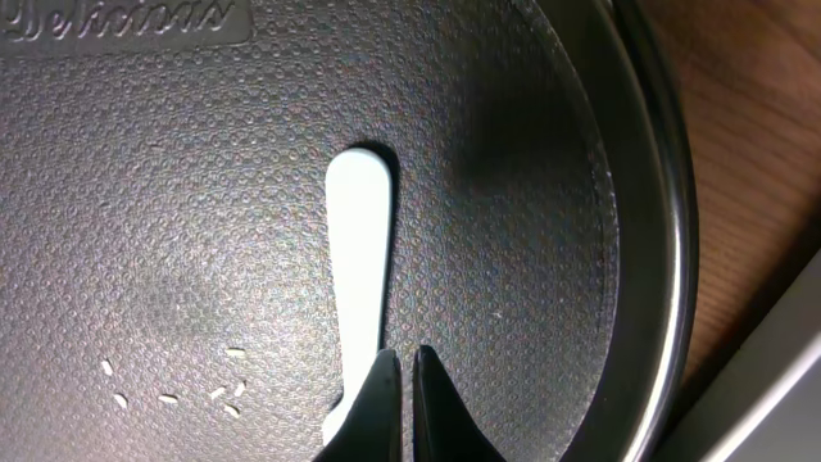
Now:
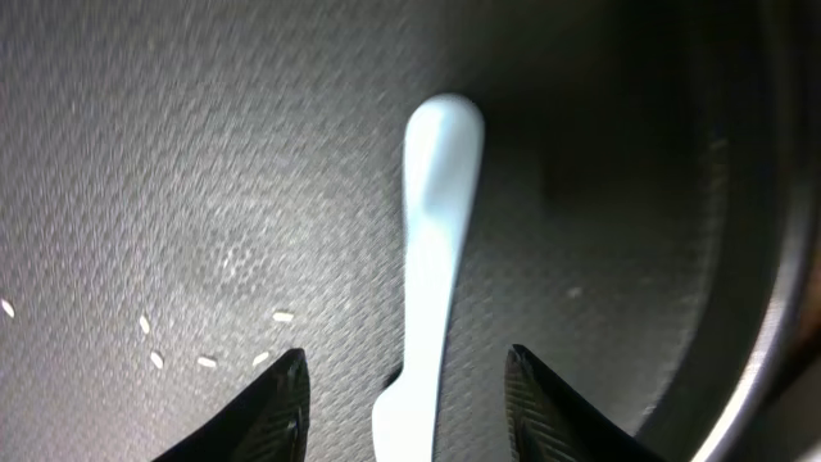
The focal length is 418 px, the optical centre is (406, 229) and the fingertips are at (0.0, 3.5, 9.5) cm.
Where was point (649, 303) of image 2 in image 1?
[567, 321]
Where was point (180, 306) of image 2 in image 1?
[139, 348]
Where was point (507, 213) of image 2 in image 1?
[428, 245]
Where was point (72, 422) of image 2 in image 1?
out of view
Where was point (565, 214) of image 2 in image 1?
[480, 245]
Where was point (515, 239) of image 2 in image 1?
[438, 269]
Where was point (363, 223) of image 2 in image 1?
[300, 263]
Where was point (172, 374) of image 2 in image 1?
[136, 413]
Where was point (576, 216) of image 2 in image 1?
[490, 245]
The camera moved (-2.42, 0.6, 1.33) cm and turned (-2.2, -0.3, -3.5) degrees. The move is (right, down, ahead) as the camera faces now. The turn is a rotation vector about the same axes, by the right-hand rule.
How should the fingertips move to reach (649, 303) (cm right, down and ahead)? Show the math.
In image 1: (567, 321)
Lens distortion: small
Without the rotation = (567, 321) rotated by (2.2, 0.3, 3.5) degrees = (563, 314)
Disparity in x = 563 - 649 = -86 px
Pixels from centre = 563 - 406 = 157 px
Depth = (focal length · move right - pixels from centre · move ahead) / disparity = (418 · (-2.42) - 157 · 1.33) / (-86) = (-1011.56 - 208.81) / (-86) = -1220.37 / (-86) = 14.2 cm
Right of the camera = (x - centre x) · depth / focal length = (649 - 406) · 14.2 / 418 = 8.3 cm
Down from the camera = (y - centre y) · depth / focal length = (303 - 229) · 14.2 / 418 = 2.5 cm
From the fingertips = (right, down, depth) - fingertips = (8.3, 2.5, 14.2) - (0.0, 3.5, 9.5) = (8.3, -1.0, 4.7) cm
Between the fingers? no
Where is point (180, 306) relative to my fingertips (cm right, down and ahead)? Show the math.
In image 1: (139, 348)
Lens distortion: small
Without the rotation = (139, 348) rotated by (2.2, 0.3, 3.5) degrees = (138, 314)
Disparity in x = 138 - 180 = -42 px
Pixels from centre = 138 - 406 = -268 px
Depth = (focal length · move right - pixels from centre · move ahead) / disparity = (418 · (-2.42) - (-268) · 1.33) / (-42) = (-1011.56 - (-356.44)) / (-42) = -655.12 / (-42) = 15.6 cm
Right of the camera = (x - centre x) · depth / focal length = (180 - 406) · 15.6 / 418 = -8.4 cm
Down from the camera = (y - centre y) · depth / focal length = (306 - 229) · 15.6 / 418 = 2.9 cm
From the fingertips = (right, down, depth) - fingertips = (-8.4, 2.9, 15.6) - (0.0, 3.5, 9.5) = (-8.4, -0.6, 6.1) cm
Between the fingers? no
